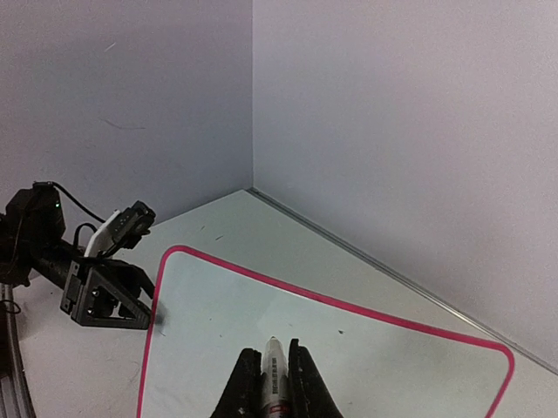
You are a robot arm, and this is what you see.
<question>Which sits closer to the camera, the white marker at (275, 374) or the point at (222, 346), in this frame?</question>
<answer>the white marker at (275, 374)</answer>
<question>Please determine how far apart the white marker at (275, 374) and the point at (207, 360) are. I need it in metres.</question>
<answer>around 0.224 m</answer>
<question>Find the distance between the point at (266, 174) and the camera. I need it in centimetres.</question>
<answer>around 88.4 cm</answer>
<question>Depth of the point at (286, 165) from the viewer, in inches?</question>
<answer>around 31.7 in</answer>
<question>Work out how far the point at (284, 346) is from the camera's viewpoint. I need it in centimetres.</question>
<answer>around 24.0 cm</answer>
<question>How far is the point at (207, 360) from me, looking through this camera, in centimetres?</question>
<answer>around 26.4 cm</answer>
